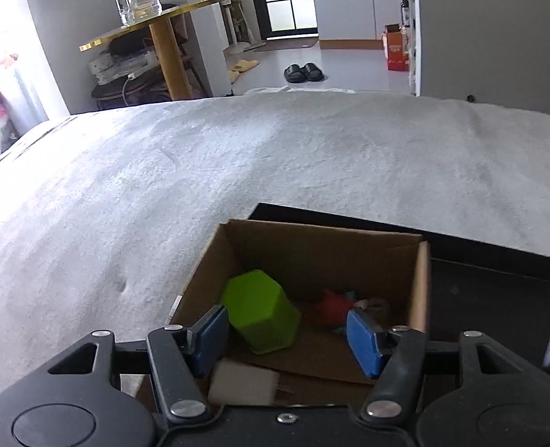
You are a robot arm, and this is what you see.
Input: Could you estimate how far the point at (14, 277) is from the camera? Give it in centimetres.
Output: It's about 42 centimetres away.
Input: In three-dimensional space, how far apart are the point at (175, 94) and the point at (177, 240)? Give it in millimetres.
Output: Approximately 856 millimetres.
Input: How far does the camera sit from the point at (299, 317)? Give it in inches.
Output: The depth is 10 inches.
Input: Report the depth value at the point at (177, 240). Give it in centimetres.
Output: It's 40 centimetres away.
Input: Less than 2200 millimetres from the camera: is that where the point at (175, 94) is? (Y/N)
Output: Y
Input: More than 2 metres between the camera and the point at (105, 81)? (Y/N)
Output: N
